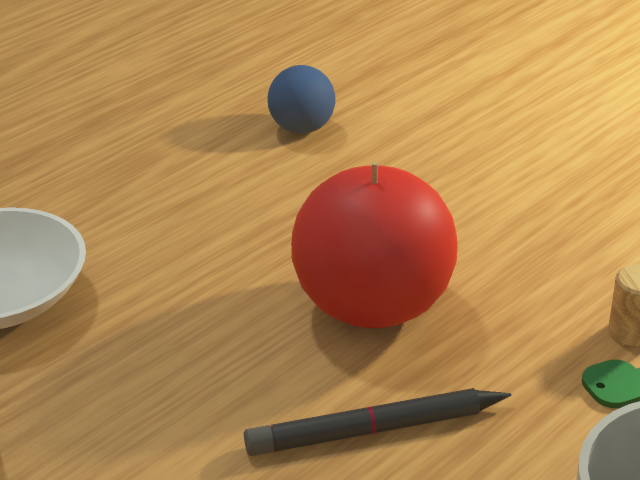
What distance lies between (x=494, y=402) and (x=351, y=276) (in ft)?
0.28

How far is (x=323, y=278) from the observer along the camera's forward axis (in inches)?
23.12

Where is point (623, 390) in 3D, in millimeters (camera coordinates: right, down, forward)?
(135, 67, 580)

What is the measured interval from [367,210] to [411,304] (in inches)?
1.89

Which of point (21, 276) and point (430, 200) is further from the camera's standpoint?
point (21, 276)

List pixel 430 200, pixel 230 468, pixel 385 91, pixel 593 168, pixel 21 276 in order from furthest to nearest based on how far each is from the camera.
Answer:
pixel 385 91 → pixel 593 168 → pixel 21 276 → pixel 430 200 → pixel 230 468

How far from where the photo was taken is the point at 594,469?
455 mm

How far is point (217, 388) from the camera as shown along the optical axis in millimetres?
590

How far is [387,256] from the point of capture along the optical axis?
1.891ft

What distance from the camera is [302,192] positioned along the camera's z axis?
0.72m

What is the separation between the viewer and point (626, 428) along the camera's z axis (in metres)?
0.46

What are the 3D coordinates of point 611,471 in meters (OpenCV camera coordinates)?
(0.104, 0.083, 0.467)

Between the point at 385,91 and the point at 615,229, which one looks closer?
the point at 615,229

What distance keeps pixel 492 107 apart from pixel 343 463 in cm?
31.0

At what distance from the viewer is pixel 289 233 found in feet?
2.25

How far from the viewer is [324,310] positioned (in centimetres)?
60.7
